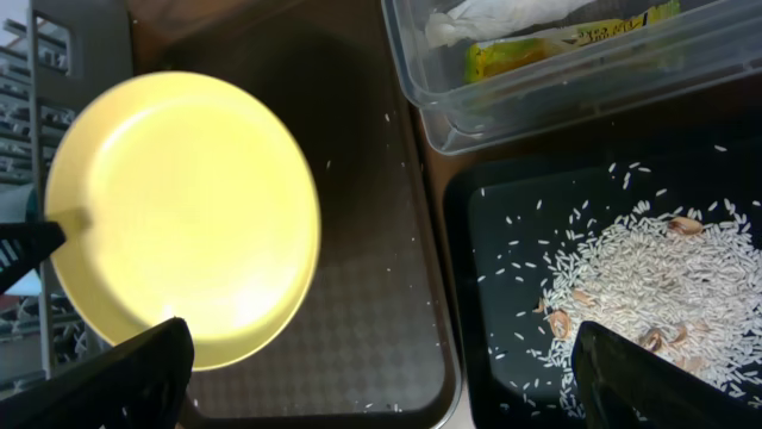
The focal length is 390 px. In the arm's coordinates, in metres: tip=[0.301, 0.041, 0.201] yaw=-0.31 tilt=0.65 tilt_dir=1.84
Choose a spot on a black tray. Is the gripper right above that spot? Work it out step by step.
Black tray: at (705, 174)
Spot straight below the gripper: (487, 288)
Gap right in the picture: about 0.135 m
Gap up in the picture: about 0.075 m
Picture right, in the arm's axes = (cos(yaw), sin(yaw)) = (cos(-0.31), sin(-0.31)) = (0.952, -0.305)
Picture up, in the arm's axes = (-sin(yaw), cos(yaw)) = (0.305, 0.952)
Move = gap right * picture right + gap up * picture up = 0.135 * (0.952, -0.305) + 0.075 * (0.305, 0.952) = (0.151, 0.030) m
Goal = tip + move = (0.301, 0.041) + (0.151, 0.030) = (0.452, 0.071) m
Distance to move = sqrt(0.151^2 + 0.030^2) = 0.154 m
Lined up (within 0.02 m)? 0.154 >= 0.02, so no
